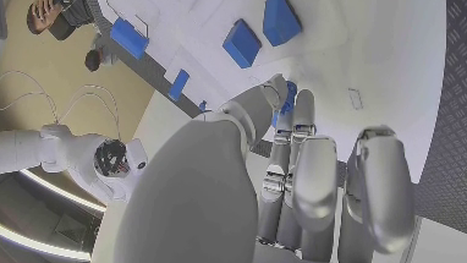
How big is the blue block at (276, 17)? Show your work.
Real span ≈ 2.1 cm
Edges: (266, 0), (289, 40)
Span in pixels = sqrt((289 - 266)^2 + (40 - 0)^2) = 46 px
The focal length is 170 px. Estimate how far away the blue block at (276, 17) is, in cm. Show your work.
Depth = focal length * real span / span in pixels = 170 * 2.1 / 46 = 7.8 cm
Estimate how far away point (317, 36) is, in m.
0.08
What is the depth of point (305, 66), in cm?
11.6
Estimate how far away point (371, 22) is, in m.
0.06
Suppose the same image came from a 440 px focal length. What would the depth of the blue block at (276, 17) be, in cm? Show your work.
Depth = focal length * real span / span in pixels = 440 * 2.1 / 46 = 20.1 cm
